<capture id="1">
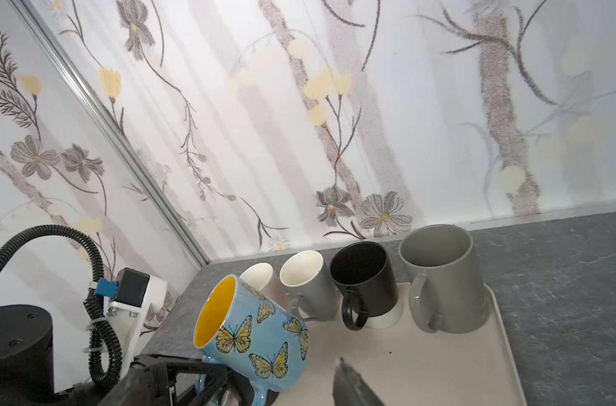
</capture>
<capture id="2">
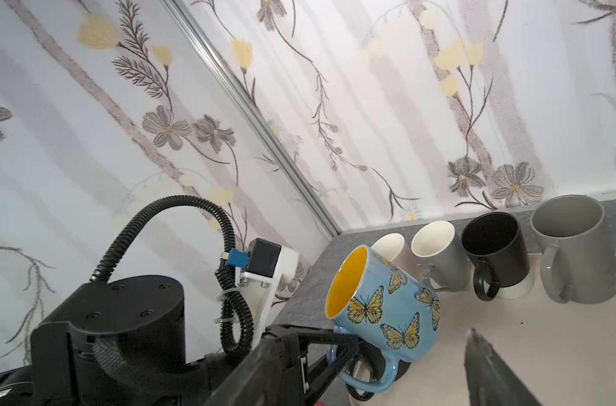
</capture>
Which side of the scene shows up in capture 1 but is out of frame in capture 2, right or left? Right.
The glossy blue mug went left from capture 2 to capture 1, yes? Yes.
